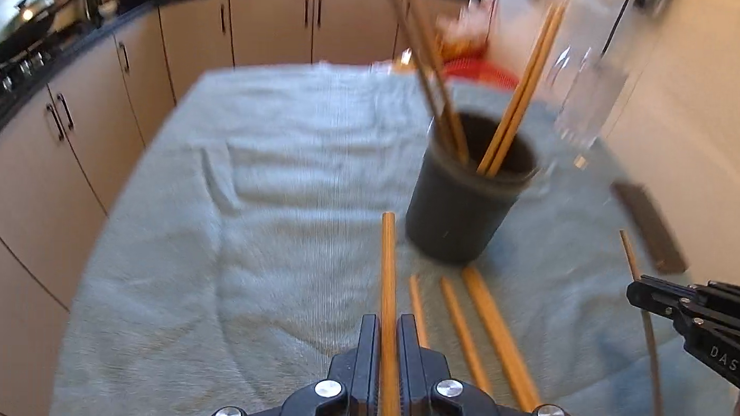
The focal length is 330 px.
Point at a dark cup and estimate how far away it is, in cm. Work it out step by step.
Pixel: (457, 206)
Opposite edges: (422, 162), (505, 216)
Apparent size = √((505 - 422)² + (216 - 162)²) = 99 px
Physical size ≈ 7.0 cm
Distance = focal length · physical size / apparent size = 330 · 7.0 / 99 = 23.3 cm
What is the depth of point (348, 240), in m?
0.26
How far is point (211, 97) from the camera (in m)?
0.38
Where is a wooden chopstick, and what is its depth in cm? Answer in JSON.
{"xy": [390, 387], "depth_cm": 11.7}
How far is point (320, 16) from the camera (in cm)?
109.7
